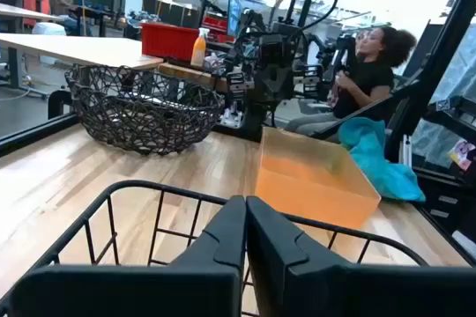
Query: Is the gripper to the left or right of the orange tray seen at column 312, row 184 in the image?
Result: Left.
Query: If the robot picked up the woven bowl basket seen at column 146, row 108, which horizontal direction would it need to carry it to reach the orange tray seen at column 312, row 184?
Result: Right.
Query: To put the orange tray seen at column 312, row 184 at the woven bowl basket seen at column 146, row 108, which way in the frame must it move? Answer with up or down.
Result: Up.
Query: If we drive the gripper forward 700 millimetres, do the fingertips go past the point where they'd be even with the woven bowl basket seen at column 146, row 108?
Result: Yes.
